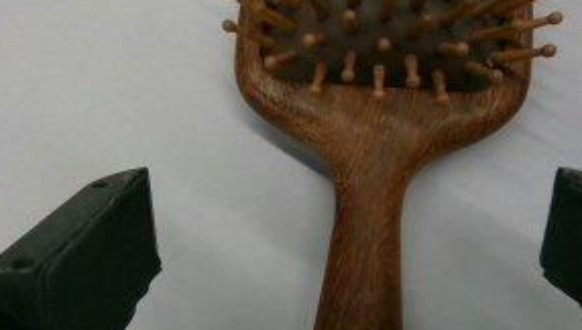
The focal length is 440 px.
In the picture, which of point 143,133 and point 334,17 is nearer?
point 334,17

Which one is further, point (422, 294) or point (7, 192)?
point (7, 192)

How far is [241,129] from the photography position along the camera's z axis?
13.6 centimetres

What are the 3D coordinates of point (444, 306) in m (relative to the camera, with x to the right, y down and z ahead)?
(0.042, 0.038, 0.118)

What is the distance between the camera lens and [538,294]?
0.380 ft

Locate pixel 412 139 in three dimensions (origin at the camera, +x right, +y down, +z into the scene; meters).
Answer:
(0.032, -0.007, 0.115)

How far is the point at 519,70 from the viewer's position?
0.372 feet

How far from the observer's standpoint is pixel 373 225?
0.111 meters

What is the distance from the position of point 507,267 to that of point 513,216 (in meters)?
0.014

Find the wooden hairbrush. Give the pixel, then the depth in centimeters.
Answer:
(381, 98), 11.6 centimeters

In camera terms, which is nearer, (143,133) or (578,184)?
(578,184)

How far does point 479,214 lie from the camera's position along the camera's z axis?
4.83 inches

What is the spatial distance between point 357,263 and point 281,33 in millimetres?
64

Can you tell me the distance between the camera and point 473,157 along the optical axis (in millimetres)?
127

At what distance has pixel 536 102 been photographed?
128mm

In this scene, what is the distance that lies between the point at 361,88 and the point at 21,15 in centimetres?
12.2

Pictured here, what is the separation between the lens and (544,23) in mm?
90

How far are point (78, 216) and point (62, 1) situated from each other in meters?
0.114
